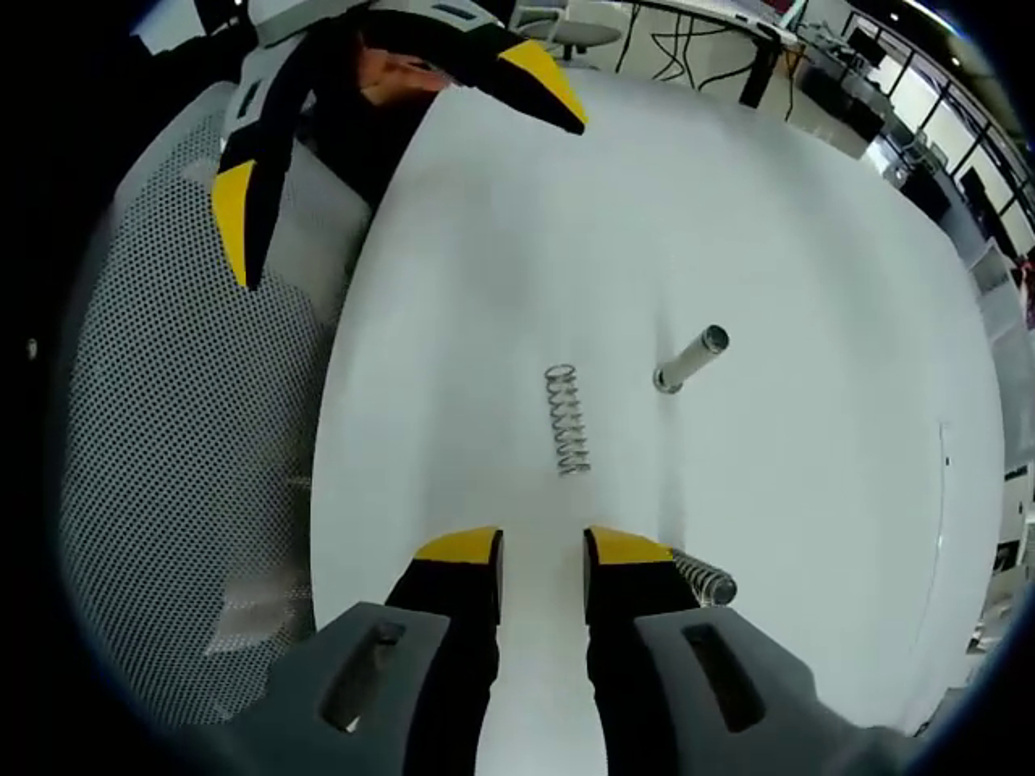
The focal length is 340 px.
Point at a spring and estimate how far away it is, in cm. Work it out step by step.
Pixel: (561, 392)
Edge pixels: (558, 364), (574, 473)
Size in pixels = sqrt((574 - 558)**2 + (473 - 364)**2) = 110 px
Real size ~ 5.6 cm
Depth = focal length * real size / size in pixels = 340 * 5.6 / 110 = 17.3 cm
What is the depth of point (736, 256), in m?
0.202
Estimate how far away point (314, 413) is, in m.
0.188
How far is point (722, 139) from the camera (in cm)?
25.3
